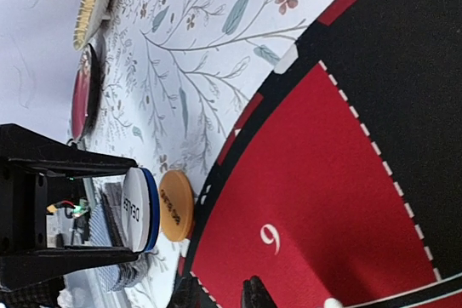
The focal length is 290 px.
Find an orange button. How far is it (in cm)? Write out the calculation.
Pixel: (174, 205)
Endpoints: (176, 170), (176, 241)
Size in the image = 241 − 170 = 71 px
Actual size ≈ 4.6 cm
Depth = focal length × actual size ÷ size in the image = 290 × 4.6 ÷ 71 = 18.8 cm
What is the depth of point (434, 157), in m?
0.069
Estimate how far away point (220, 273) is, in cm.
14.6
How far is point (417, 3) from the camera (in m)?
0.072
